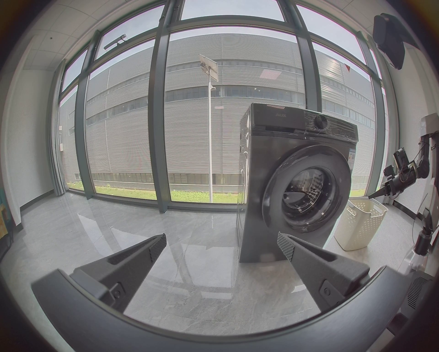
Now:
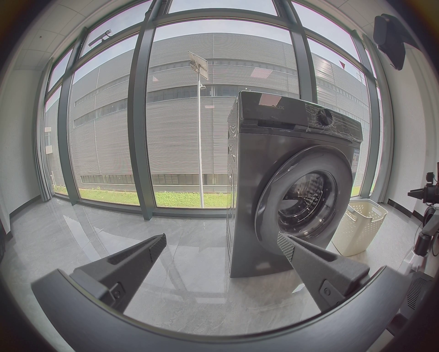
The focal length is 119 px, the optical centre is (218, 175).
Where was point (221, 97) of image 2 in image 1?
[230, 98]
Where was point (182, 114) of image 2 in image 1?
[195, 115]
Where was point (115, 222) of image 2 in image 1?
[130, 215]
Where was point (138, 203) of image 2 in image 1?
[154, 197]
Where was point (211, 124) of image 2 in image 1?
[221, 124]
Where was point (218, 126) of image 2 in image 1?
[227, 126]
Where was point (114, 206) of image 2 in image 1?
[128, 201]
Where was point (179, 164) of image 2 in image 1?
[192, 161]
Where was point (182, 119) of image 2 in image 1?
[195, 119]
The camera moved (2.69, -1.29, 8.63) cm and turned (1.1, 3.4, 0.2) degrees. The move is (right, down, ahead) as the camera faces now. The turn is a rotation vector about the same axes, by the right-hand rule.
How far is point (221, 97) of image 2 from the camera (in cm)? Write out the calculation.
Match in image 1: (230, 98)
Lens distortion: too large to triangulate
Depth by eye ~ 85.4 cm
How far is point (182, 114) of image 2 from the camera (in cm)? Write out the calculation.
Match in image 1: (195, 115)
Lens distortion: too large to triangulate
Depth by eye ~ 89.6 cm
